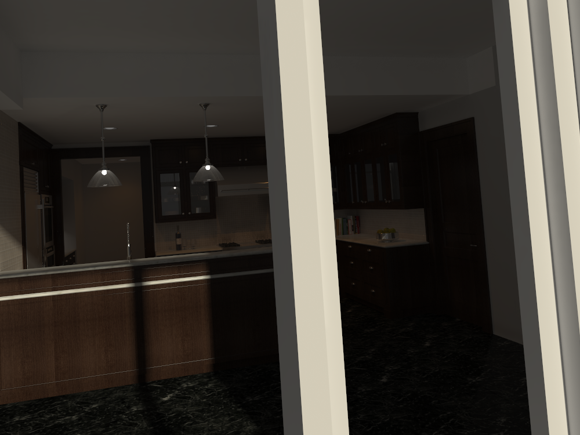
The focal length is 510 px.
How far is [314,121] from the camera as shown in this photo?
1.16 meters

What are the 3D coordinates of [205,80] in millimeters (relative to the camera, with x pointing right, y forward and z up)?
(-800, 4751, 1292)

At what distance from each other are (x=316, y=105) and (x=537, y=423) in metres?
1.01

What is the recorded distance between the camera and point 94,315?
4617mm

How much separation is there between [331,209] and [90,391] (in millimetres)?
4252

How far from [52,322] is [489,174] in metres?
4.45

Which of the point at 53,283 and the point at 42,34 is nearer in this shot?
the point at 42,34

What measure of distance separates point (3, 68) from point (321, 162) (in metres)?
3.51

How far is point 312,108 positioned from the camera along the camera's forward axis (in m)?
1.16

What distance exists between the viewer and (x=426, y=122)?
644 cm

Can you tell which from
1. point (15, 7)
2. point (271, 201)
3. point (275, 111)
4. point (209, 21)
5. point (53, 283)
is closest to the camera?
point (275, 111)

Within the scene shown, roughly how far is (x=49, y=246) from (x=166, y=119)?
8.61 feet

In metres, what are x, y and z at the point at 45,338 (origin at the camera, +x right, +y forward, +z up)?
(-2.10, 4.51, -1.03)

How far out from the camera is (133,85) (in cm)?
457

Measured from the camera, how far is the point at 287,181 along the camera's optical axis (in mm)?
1079

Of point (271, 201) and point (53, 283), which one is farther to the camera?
point (53, 283)

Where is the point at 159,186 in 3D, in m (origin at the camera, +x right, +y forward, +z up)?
(-1.96, 7.65, 0.47)

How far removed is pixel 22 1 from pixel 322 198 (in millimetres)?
3122

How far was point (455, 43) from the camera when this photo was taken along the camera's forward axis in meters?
4.91

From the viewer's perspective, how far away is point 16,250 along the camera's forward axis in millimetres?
5250

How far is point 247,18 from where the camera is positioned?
3.85 metres

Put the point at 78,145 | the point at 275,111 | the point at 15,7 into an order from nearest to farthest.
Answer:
the point at 275,111, the point at 15,7, the point at 78,145

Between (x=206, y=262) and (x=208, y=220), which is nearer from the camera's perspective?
(x=206, y=262)
